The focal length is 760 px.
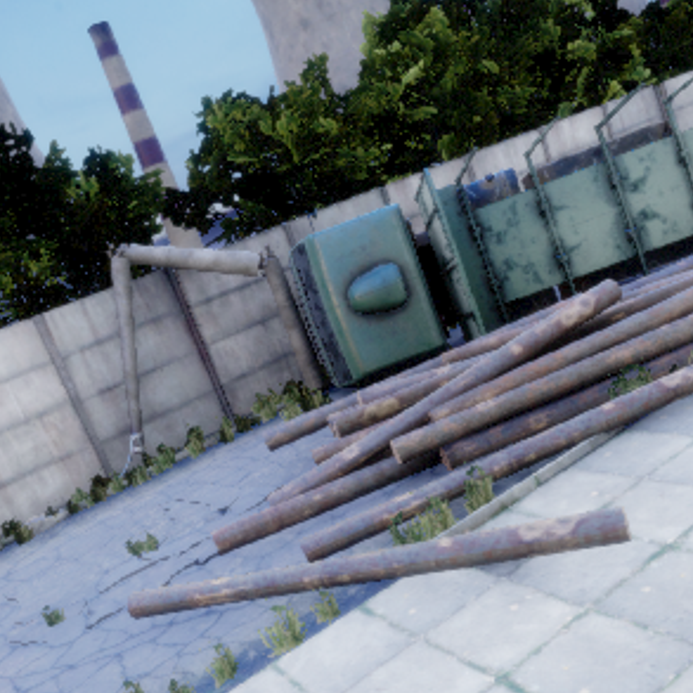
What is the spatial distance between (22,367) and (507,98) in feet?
57.5

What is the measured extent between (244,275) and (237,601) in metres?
9.21

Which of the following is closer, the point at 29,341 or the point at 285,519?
the point at 285,519

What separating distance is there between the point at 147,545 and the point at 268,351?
24.3ft

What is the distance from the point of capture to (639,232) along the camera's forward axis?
1579 centimetres

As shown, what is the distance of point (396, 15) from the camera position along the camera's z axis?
2247 centimetres

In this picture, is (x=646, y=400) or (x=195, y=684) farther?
(x=646, y=400)

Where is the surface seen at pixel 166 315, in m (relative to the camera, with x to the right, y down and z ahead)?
(-3.89, -0.59, 16.30)

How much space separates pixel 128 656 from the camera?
7696mm

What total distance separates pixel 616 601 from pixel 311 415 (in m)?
6.38

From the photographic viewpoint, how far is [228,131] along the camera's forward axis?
19692 millimetres

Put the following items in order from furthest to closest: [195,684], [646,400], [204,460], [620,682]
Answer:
1. [204,460]
2. [646,400]
3. [195,684]
4. [620,682]

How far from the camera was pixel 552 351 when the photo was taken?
1082 centimetres

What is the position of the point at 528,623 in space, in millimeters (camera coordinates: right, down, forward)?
(1448, 2229, 5908)

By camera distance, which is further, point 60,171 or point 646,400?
point 60,171

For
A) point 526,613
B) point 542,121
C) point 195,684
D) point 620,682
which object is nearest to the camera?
point 620,682

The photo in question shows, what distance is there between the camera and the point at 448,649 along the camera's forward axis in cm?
592

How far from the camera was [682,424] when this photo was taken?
8.60 meters

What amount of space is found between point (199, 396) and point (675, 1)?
40433 mm

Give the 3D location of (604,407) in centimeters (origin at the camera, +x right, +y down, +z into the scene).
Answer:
(297, 75, 882)

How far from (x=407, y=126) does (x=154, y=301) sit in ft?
28.7

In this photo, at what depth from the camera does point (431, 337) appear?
13.9 metres

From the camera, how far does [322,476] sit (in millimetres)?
9918
